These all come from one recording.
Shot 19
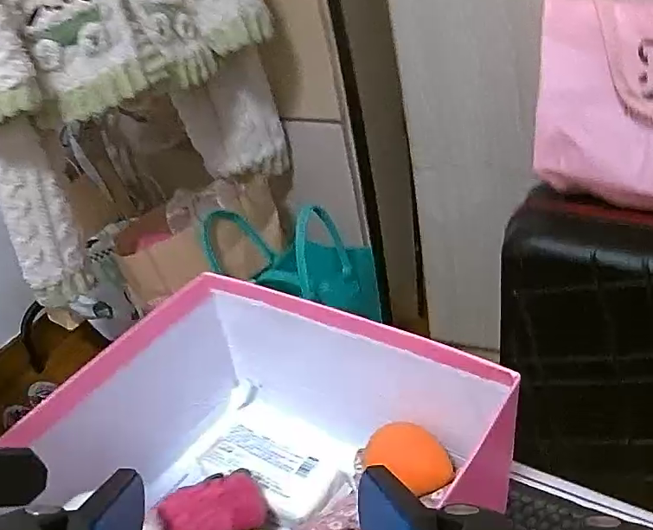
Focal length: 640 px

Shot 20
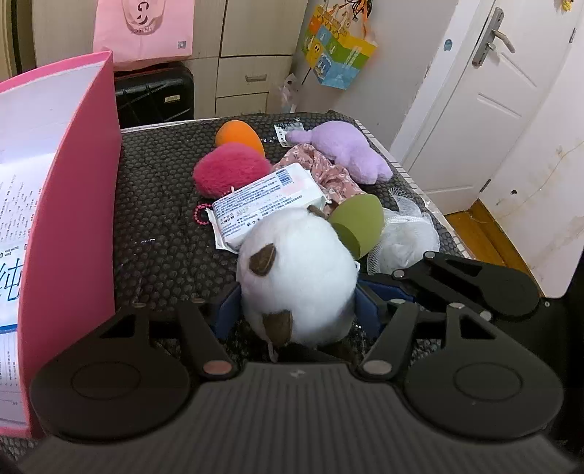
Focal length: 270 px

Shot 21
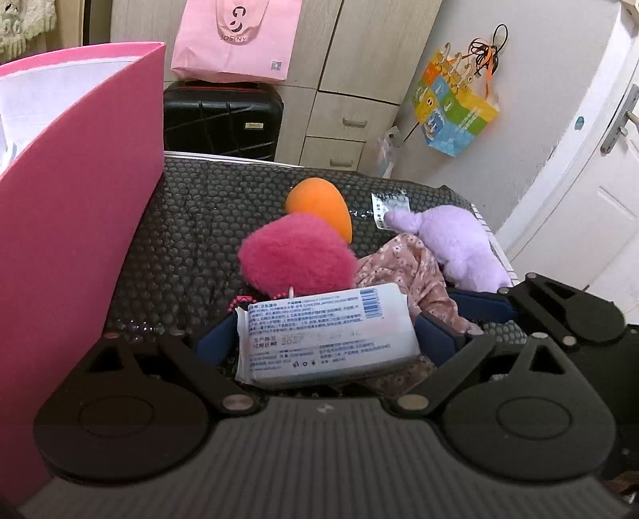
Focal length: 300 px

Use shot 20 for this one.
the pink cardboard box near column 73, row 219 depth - 0.103 m.
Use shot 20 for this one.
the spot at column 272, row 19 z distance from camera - 0.853 m.
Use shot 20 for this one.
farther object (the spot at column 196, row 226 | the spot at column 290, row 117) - The spot at column 290, row 117.
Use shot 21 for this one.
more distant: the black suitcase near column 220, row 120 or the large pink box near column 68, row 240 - The black suitcase.
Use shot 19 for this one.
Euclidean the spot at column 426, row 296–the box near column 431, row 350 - 0.947 m.
